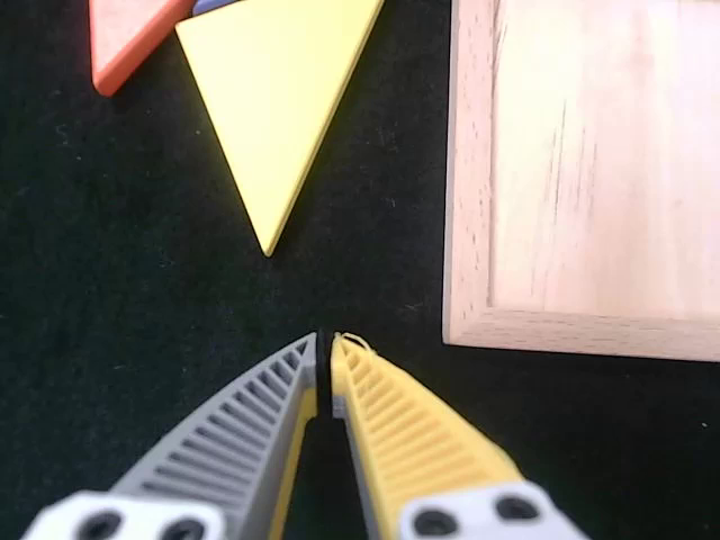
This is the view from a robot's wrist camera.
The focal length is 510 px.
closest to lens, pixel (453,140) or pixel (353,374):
pixel (353,374)
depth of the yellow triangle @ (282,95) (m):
0.14
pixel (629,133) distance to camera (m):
0.15
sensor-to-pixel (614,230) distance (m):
0.14
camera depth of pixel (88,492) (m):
0.13
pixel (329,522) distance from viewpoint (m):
0.13
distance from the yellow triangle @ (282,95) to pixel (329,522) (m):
0.11
